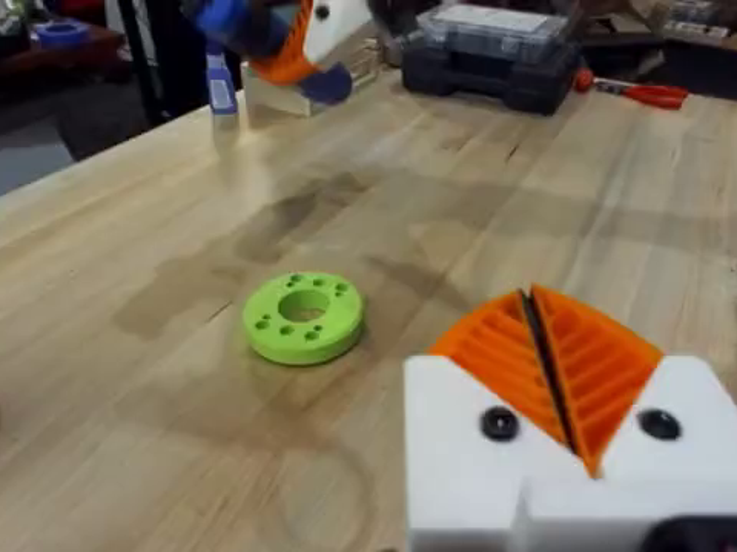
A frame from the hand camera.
> Estimate, in the real 3D scene, the distance from pixel 106,295 to the distance seen at 284,36. Use millimeters.
Best guess: 249 millimeters.
> Estimate, in the real 3D scene, the distance from pixel 266,216 to pixel 636,255. Use millimeters.
Best guess: 354 millimeters.
> Estimate, in the real 3D scene, the distance from pixel 333,341 to pixel 19,37. Use millimeters.
Best guess: 1334 millimeters.
> Estimate, in the real 3D scene, the distance from pixel 46,36 to pixel 185,517. Use millimeters.
Best guess: 1431 millimeters.
> Determine whether the distance seen at 284,36 is positioned farther from the camera than pixel 636,255. (Y/N)
N
> Distance of pixel 19,37 from the lens (millimeters)?
About 1311 millimeters.
> What's the z-distance of pixel 106,295 from the camera (millimeters)?
Roughly 463 millimeters.
> How far does the camera sit from pixel 266,216 (millimeters)?
It's roughly 557 millimeters from the lens.
